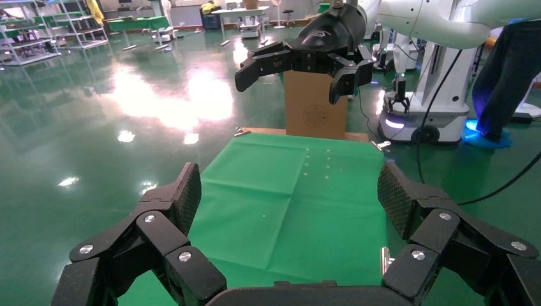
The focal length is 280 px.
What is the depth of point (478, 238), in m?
0.10
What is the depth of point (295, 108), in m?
1.66
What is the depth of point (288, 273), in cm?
61.2
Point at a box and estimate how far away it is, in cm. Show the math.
Location: (316, 118)
Edge pixels: (285, 102), (347, 107)
Span in pixels = sqrt((347 - 285)**2 + (107 - 102)**2) = 62 px
Physical span ~ 36.0 cm
Distance = focal length * physical span / span in pixels = 280 * 36.0 / 62 = 162.6 cm
